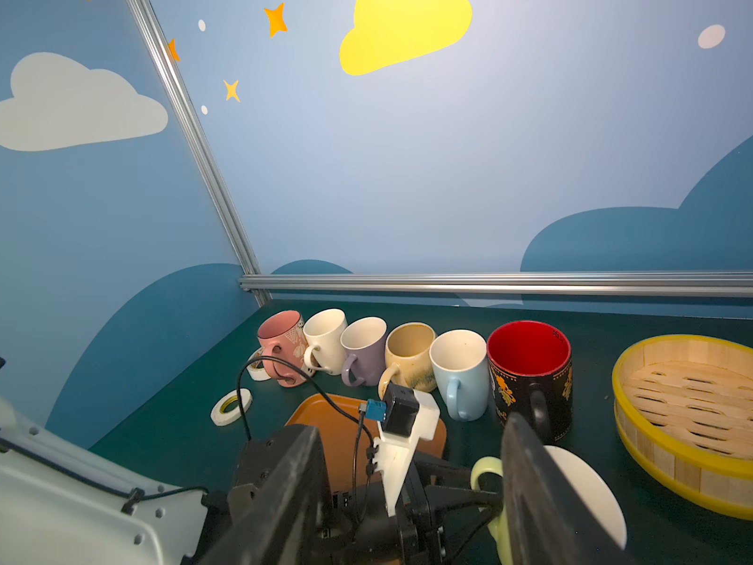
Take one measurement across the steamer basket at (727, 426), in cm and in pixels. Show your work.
Physical span ~ 17.3 cm
Edge pixels: (694, 502), (749, 348)
Span in the image = sqrt((749 - 694)**2 + (502 - 348)**2) = 164 px
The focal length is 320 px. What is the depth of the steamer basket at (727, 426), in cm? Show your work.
Distance from the camera = focal length * physical span / span in the image = 320 * 17.3 / 164 = 33.8 cm
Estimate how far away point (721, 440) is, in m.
0.320
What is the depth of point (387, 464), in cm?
28.5
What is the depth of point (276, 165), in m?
0.766
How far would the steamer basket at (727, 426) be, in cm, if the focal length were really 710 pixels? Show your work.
Distance from the camera = focal length * physical span / span in the image = 710 * 17.3 / 164 = 74.9 cm
